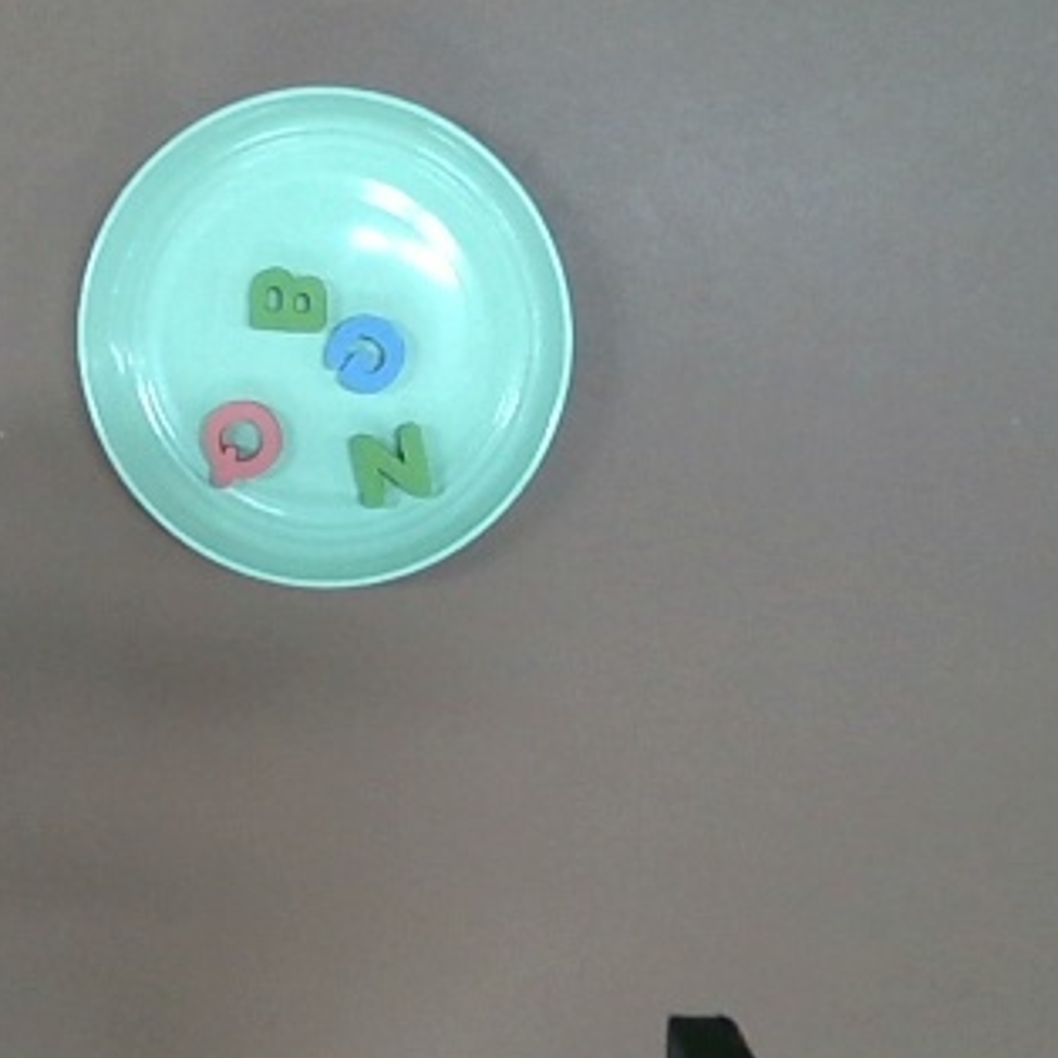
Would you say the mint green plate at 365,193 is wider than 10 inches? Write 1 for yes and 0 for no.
0
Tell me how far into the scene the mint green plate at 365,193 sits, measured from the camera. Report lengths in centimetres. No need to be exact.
Close to 53 centimetres.
